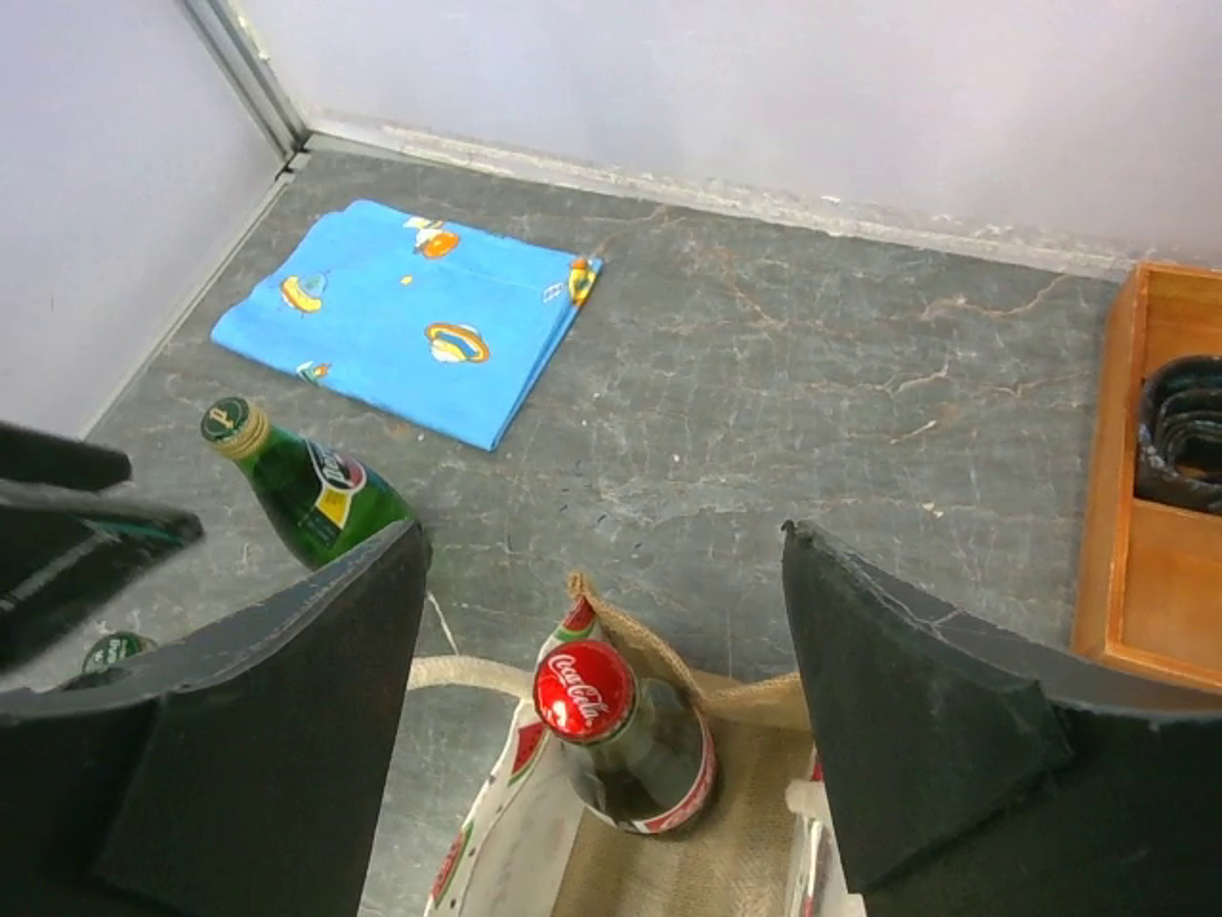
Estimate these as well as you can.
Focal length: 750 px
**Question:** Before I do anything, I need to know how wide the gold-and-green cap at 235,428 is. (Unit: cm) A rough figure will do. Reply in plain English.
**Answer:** Edge to edge, the gold-and-green cap at 235,428 spans 3 cm.

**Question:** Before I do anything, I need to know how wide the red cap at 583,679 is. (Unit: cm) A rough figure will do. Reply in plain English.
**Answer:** Edge to edge, the red cap at 583,679 spans 3 cm.

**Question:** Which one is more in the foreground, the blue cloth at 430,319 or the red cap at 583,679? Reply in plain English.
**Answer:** In the depth comparison of the blue cloth at 430,319 and the red cap at 583,679, the closer one is the red cap.

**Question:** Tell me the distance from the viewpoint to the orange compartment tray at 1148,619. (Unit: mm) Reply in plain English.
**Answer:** Along the camera's viewing axis, the orange compartment tray at 1148,619 is 404 mm out.

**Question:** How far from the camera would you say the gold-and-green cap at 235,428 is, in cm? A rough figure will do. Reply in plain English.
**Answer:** From the lens, the gold-and-green cap at 235,428 is about 34 cm away.

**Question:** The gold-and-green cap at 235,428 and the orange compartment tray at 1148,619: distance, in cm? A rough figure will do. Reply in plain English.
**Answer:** The straight-line distance between the gold-and-green cap at 235,428 and the orange compartment tray at 1148,619 is 48 cm.

